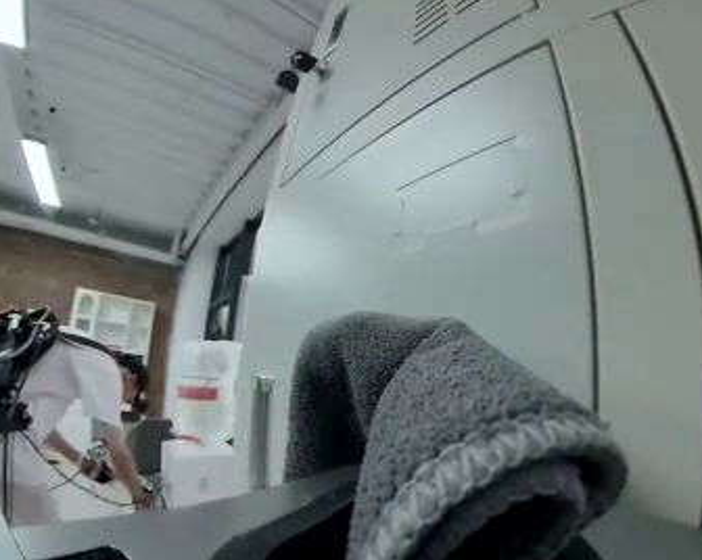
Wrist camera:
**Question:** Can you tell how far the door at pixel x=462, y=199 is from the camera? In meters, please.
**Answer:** around 0.120 meters

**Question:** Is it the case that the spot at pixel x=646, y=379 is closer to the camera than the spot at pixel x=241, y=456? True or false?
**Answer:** true

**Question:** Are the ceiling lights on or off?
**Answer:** on

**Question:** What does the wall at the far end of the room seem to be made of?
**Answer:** It seems to be made of brick.

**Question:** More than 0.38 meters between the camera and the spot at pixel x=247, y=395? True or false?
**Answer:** false

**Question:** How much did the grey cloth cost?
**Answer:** I can't tell its price from the photo.

